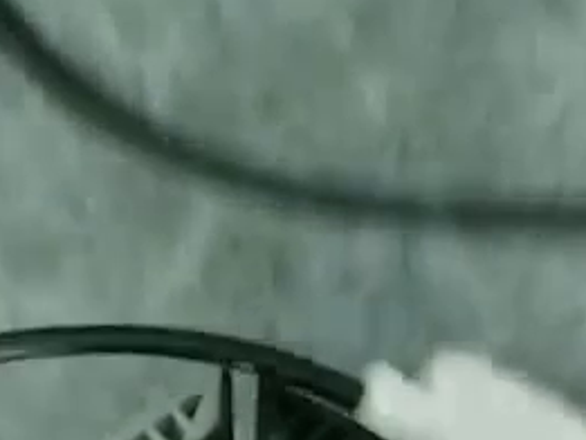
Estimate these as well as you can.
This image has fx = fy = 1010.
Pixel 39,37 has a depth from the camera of 12.6 cm.
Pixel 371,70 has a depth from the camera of 13.3 cm.
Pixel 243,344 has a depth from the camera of 13.4 cm.
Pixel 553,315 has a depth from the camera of 14.1 cm.
